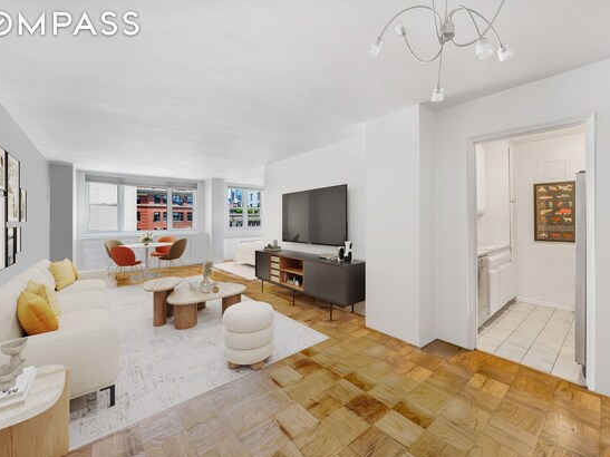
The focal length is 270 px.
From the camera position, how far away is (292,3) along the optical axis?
1454mm

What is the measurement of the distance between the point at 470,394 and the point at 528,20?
2.56 m

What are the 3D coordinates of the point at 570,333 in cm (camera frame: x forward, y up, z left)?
(317, -120, -302)

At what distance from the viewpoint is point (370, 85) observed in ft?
7.87

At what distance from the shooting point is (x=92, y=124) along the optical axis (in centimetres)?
323

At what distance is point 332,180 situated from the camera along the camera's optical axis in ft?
14.2

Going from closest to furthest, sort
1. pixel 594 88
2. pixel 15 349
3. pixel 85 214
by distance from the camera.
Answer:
pixel 15 349, pixel 594 88, pixel 85 214

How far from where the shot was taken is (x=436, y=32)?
1743 mm

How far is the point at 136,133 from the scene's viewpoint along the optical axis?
3583mm

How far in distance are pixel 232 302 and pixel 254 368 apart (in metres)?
1.31

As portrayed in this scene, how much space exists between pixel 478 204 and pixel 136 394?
15.6ft

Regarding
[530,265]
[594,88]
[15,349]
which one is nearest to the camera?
[15,349]

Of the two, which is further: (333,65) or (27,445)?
(333,65)

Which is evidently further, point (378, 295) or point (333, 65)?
point (378, 295)

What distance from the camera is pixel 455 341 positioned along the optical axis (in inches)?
114

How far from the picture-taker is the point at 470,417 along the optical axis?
73.4 inches

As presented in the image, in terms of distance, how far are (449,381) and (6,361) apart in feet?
10.0

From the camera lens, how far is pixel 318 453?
1.55 m

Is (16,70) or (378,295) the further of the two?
(378,295)

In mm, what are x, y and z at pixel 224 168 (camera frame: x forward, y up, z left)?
(6262, 1411, 1911)

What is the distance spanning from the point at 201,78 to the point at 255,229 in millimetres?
7209

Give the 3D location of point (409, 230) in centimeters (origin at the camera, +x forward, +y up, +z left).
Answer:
(290, -2, -111)

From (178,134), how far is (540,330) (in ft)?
17.1
